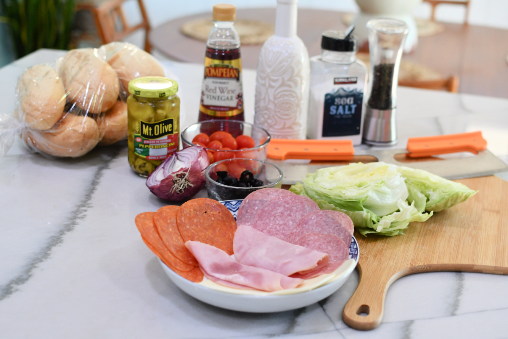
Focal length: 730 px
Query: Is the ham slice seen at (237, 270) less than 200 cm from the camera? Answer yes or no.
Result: yes
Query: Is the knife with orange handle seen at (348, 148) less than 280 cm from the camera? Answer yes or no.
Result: yes
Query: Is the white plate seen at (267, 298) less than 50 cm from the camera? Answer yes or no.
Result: no
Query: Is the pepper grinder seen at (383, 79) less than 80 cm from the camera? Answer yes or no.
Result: no
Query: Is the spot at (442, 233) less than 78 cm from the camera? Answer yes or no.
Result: no
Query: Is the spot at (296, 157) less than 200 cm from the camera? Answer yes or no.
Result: yes
